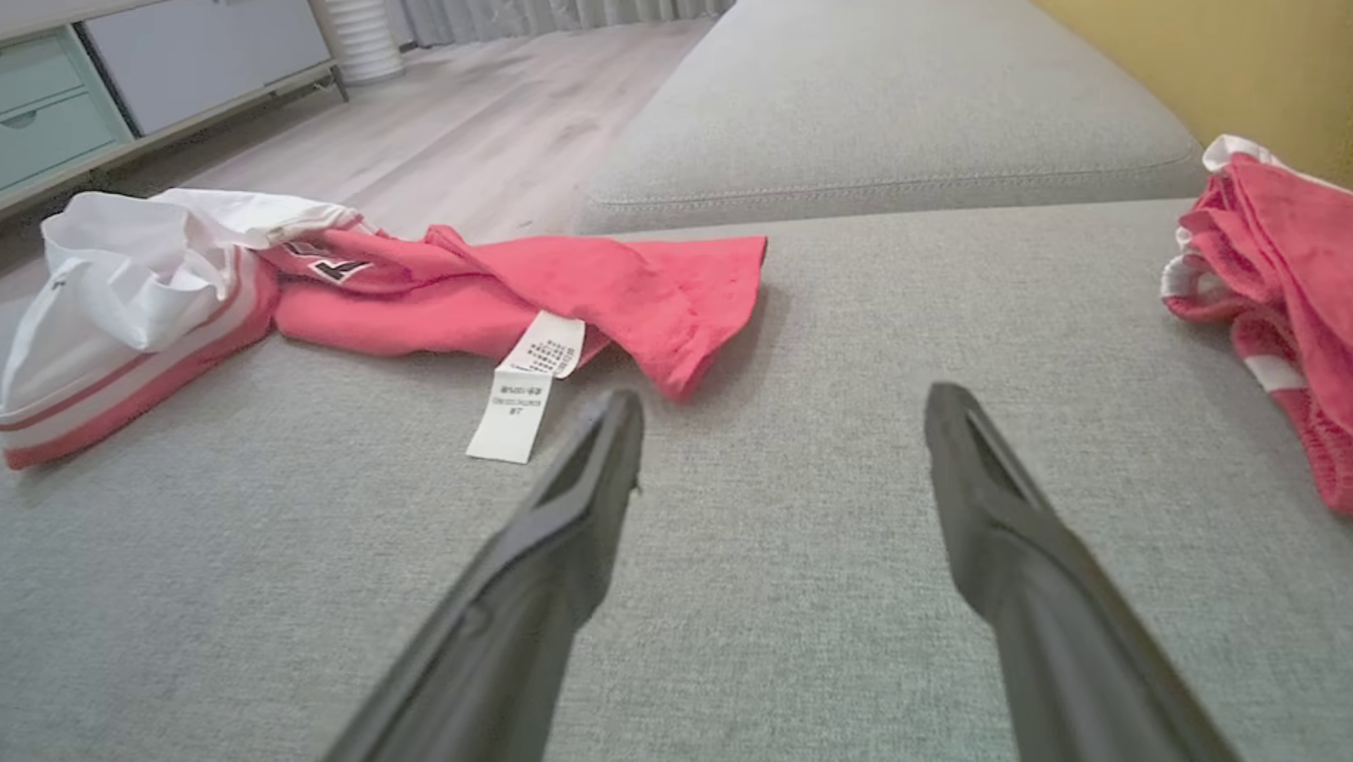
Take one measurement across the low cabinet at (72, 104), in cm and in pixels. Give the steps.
Real size ≈ 35.6 cm
Opposite edges: (39, 28), (100, 166)
Size in the image = sqrt((100 - 39)^2 + (166 - 28)^2) = 151 px
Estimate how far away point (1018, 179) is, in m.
0.545
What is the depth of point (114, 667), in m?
0.198
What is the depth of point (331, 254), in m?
0.373
